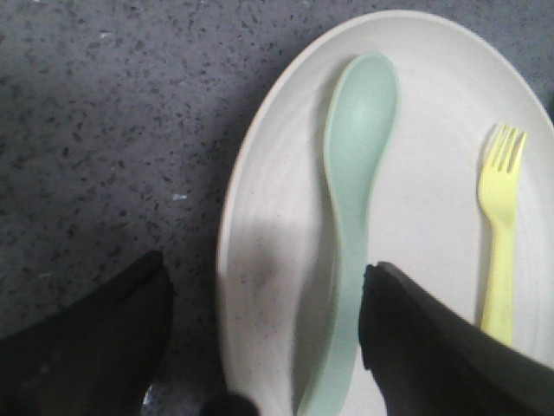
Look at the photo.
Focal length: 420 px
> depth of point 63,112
Approximately 14.3 cm.
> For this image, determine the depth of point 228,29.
Approximately 18.0 cm.
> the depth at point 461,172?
Approximately 23.5 cm.
